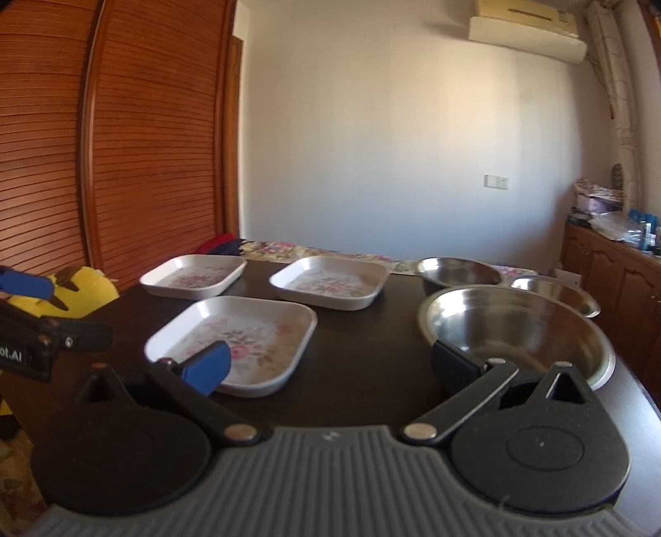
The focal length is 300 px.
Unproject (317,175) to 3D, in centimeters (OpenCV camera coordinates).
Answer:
(-10.5, -68.8, 210.9)

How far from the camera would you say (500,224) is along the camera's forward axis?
1.851m

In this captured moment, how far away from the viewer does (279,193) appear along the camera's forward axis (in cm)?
222.8

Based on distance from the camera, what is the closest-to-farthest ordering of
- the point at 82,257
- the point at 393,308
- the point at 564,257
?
1. the point at 393,308
2. the point at 82,257
3. the point at 564,257

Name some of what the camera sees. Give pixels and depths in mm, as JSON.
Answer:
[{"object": "large bowl", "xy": [517, 331], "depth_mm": 273}, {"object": "far-middle plate", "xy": [331, 281], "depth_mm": 416}]

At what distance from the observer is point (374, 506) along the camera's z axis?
0.124 ft

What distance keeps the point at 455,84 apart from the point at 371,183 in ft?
3.059

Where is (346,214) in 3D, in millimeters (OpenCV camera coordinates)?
(100, -409, 2140)

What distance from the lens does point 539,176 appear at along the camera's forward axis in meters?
1.668

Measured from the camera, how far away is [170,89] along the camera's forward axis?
0.832 meters

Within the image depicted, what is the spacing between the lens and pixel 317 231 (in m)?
2.235

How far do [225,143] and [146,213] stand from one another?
521 millimetres

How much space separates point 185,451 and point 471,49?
236.4 centimetres

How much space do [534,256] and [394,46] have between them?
1767 mm

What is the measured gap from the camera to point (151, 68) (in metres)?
0.717

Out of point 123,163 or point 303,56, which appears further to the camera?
point 303,56

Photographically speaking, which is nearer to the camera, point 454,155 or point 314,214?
point 454,155

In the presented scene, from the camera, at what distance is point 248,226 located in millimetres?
2381
